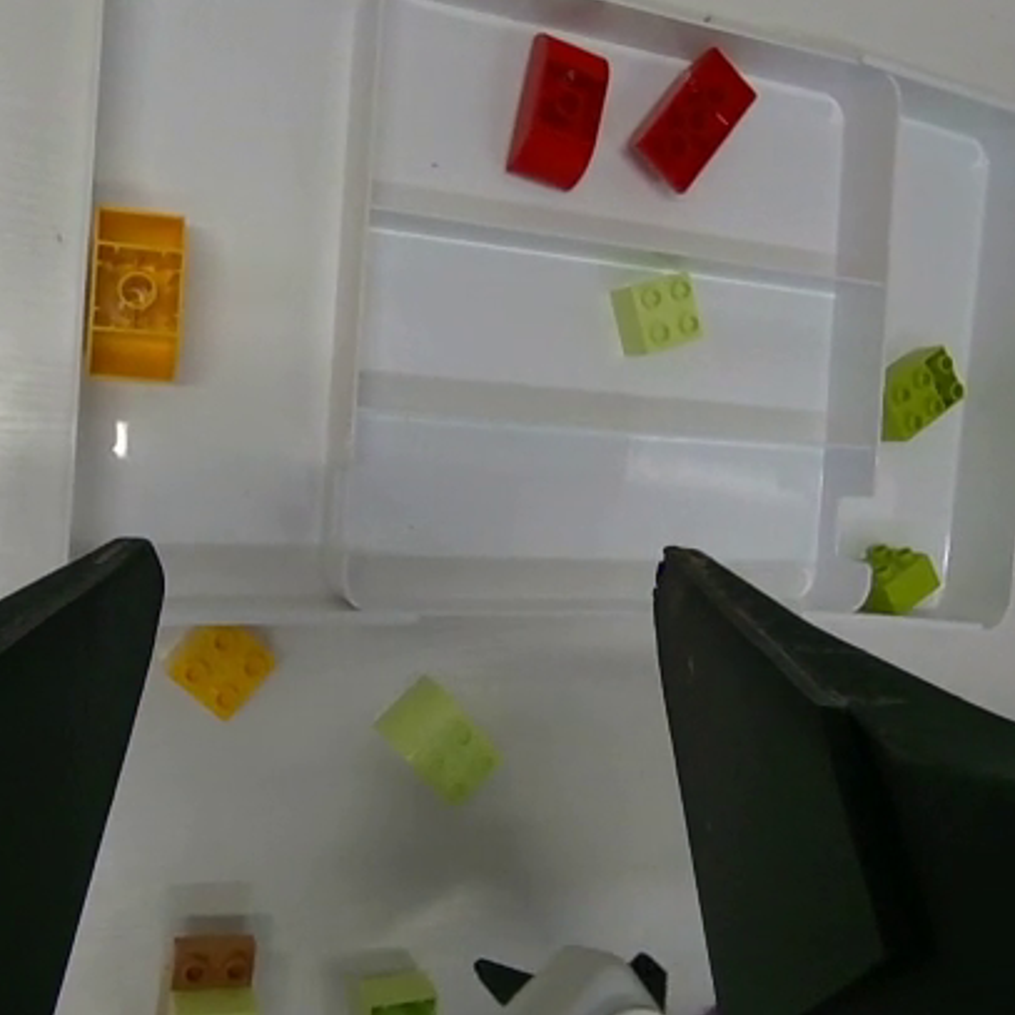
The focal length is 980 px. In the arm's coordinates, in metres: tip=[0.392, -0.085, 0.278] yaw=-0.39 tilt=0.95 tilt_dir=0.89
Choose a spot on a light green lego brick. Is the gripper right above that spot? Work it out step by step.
Light green lego brick: at (397, 1006)
Where the gripper would land: (184, 505)
Offset right in the picture ≈ 0.090 m
Offset up in the picture ≈ -0.215 m
Picture right, in the arm's axes = (cos(yaw), sin(yaw)) = (cos(-0.39), sin(-0.39)) = (0.925, -0.380)
Picture up, in the arm's axes = (-sin(yaw), cos(yaw)) = (0.380, 0.925)
Move = offset right × picture right + offset up × picture up = 0.090 × (0.925, -0.380) + (-0.215) × (0.380, 0.925) = (0.002, -0.233) m
Target = tip + move = (0.392, -0.085) + (0.002, -0.233) = (0.394, -0.318) m
Length of the move = √(0.002² + (-0.233)²) = 0.233 m
Lined up (within 0.02 m)? 0.233 ≥ 0.02, so no
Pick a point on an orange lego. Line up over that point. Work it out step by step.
Orange lego: at (220, 664)
Where the gripper would land: (184, 505)
Offset right in the picture ≈ 0.012 m
Offset up in the picture ≈ -0.062 m
Picture right, in the arm's axes = (cos(yaw), sin(yaw)) = (cos(-0.39), sin(-0.39)) = (0.925, -0.380)
Picture up, in the arm's axes = (-sin(yaw), cos(yaw)) = (0.380, 0.925)
Move = offset right × picture right + offset up × picture up = 0.012 × (0.925, -0.380) + (-0.062) × (0.380, 0.925) = (-0.012, -0.062) m
Target = tip + move = (0.392, -0.085) + (-0.012, -0.062) = (0.380, -0.147) m
Length of the move = √((-0.012)² + (-0.062)²) = 0.063 m
Lined up to begin with (within 0.02 m)? 0.063 ≥ 0.02, so no
